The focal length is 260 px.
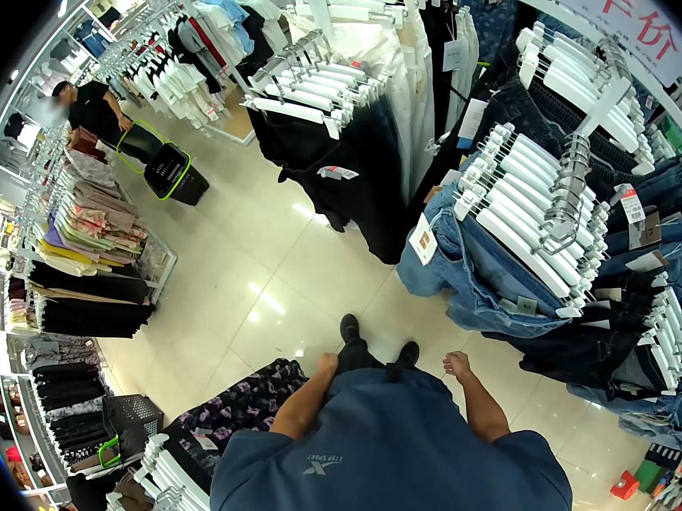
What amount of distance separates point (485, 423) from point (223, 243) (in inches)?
78.99

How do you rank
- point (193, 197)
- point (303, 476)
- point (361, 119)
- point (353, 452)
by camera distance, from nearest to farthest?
point (303, 476), point (353, 452), point (361, 119), point (193, 197)

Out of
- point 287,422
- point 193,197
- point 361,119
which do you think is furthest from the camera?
point 193,197

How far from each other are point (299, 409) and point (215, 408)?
1.221ft

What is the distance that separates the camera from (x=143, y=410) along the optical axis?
139.8 centimetres

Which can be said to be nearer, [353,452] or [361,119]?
[353,452]

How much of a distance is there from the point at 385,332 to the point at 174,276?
5.979 feet

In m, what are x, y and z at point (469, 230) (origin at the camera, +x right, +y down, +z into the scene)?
(0.219, -0.046, 0.409)

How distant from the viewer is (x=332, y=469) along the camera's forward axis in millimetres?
203

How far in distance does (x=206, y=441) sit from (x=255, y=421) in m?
0.265

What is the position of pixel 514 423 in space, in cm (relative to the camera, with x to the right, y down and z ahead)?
(118.7, 114.8, 122.7)

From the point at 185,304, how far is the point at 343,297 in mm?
1344

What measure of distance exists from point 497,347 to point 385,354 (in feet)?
2.243

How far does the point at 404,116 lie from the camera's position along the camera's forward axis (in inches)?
23.05

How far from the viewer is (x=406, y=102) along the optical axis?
540mm

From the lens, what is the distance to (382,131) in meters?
0.541

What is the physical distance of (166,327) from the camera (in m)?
1.797

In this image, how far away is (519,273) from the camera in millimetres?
374

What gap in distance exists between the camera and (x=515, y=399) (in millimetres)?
1224

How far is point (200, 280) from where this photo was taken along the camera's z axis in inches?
73.73

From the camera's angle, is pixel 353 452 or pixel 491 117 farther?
pixel 491 117

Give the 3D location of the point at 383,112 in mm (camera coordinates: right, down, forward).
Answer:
(90, -322, 515)
